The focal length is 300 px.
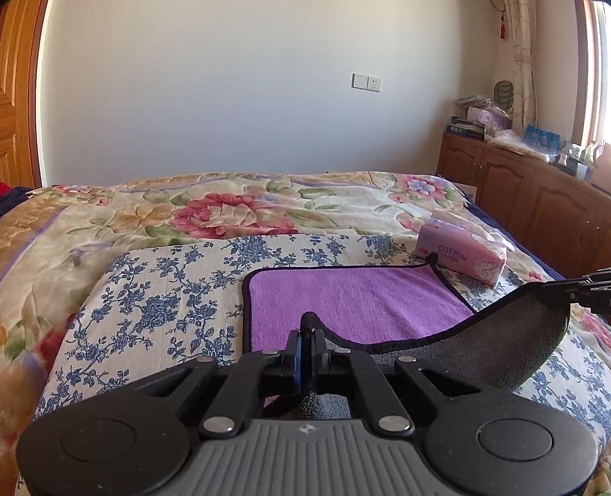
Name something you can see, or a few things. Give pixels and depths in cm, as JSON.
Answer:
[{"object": "floral bedspread", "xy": [209, 212], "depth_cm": 64.7}, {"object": "blue-flowered cloth", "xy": [157, 295], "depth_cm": 33.2}, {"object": "wooden cabinet", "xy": [544, 196], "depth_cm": 101.5}]

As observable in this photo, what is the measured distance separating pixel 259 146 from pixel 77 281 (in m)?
1.344

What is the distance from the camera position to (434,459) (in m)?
0.043

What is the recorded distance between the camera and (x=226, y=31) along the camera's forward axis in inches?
47.92

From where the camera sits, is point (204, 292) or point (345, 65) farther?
point (345, 65)

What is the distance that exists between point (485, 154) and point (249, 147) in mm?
1311

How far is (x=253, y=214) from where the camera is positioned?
65.2cm

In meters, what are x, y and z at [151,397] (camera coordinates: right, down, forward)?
(-0.040, 0.038, 0.063)

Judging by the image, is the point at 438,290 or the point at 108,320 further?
the point at 438,290

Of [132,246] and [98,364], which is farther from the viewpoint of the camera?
[132,246]

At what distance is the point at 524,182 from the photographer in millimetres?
1128

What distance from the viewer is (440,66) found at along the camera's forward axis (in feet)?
4.905

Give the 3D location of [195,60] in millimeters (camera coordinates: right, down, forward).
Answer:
(-576, -1002, 1259)

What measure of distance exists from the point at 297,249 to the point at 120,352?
1.012ft

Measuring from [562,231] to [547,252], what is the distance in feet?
0.439

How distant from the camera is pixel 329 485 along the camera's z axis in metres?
0.040

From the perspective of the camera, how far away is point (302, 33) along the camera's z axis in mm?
1301

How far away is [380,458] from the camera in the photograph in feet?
0.151
